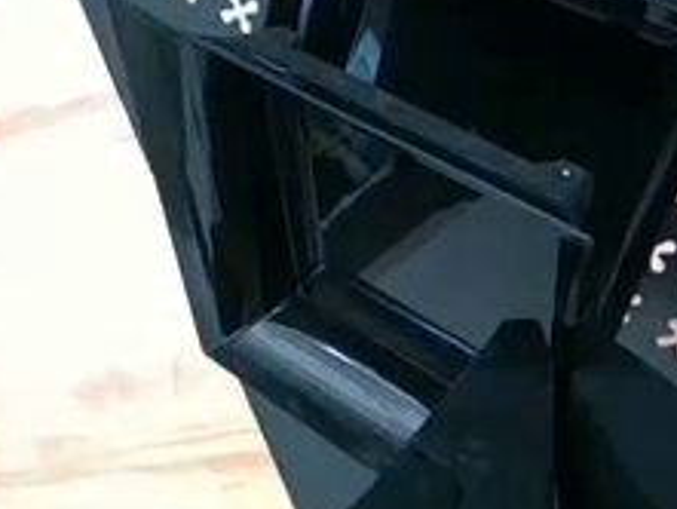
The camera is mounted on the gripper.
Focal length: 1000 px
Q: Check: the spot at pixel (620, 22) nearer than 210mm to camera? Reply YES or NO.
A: YES.
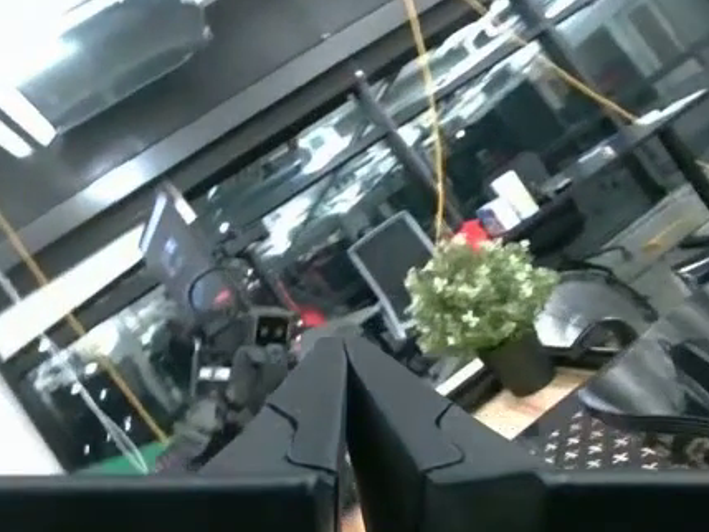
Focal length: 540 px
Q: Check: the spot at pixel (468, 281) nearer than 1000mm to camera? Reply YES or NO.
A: YES.
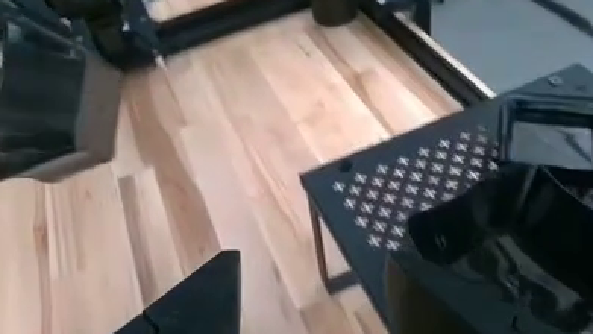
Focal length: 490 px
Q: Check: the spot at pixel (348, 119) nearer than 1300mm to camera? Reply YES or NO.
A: YES.
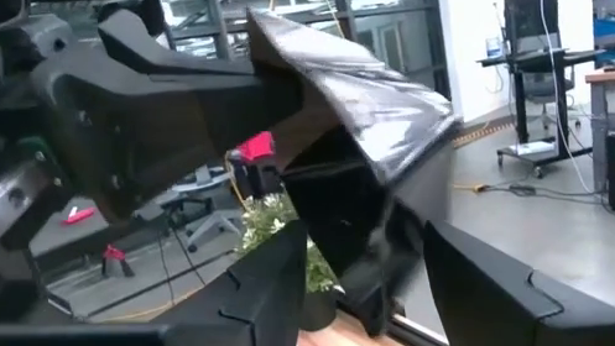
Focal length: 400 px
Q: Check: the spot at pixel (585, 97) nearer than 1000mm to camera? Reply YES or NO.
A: NO.
